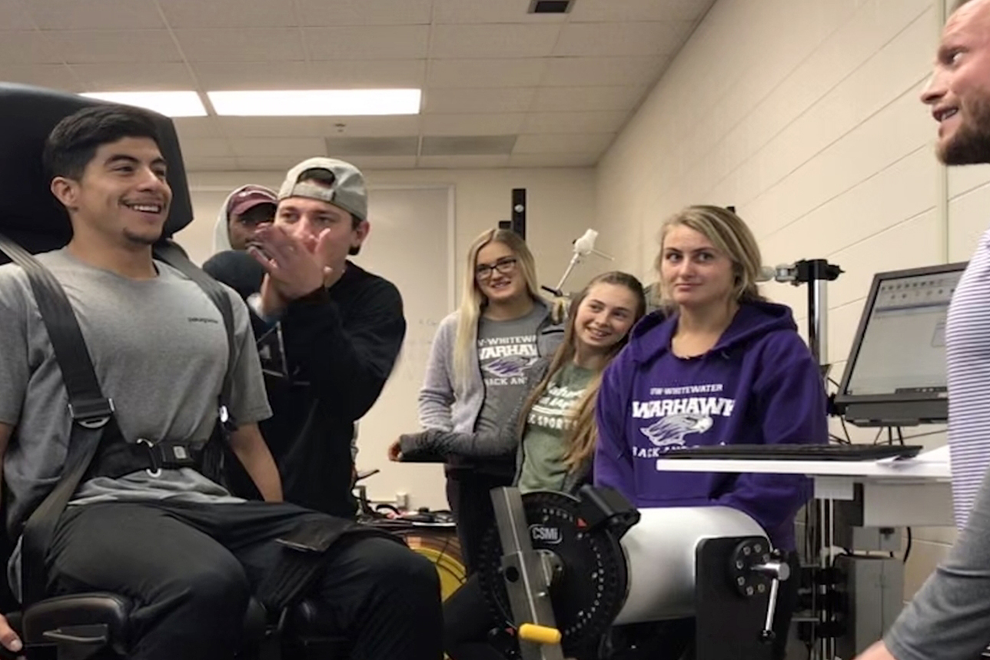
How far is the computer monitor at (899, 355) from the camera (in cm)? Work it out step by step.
Endpoints: (907, 268), (888, 426)
Actual span ≈ 32.7 cm
Span in pixels = √((907 - 888)² + (426 - 268)²) = 159 px
Focal length ≈ 1310 px
Distance from the camera = focal length × actual span / span in pixels = 1310 × 32.7 / 159 = 269.4 cm
